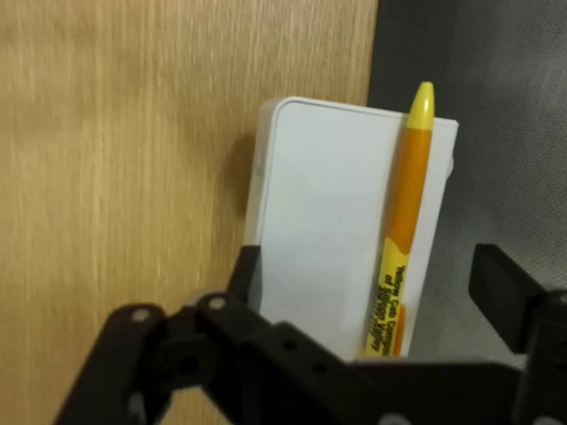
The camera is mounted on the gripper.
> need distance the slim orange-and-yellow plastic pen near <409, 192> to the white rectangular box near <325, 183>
30 millimetres
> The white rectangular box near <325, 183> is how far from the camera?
150 millimetres
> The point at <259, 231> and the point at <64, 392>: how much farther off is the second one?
95 millimetres
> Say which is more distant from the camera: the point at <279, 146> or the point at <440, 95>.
The point at <440, 95>
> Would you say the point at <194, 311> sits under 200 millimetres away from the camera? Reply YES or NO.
YES
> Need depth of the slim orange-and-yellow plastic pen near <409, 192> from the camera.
151 millimetres
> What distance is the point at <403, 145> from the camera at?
152 millimetres
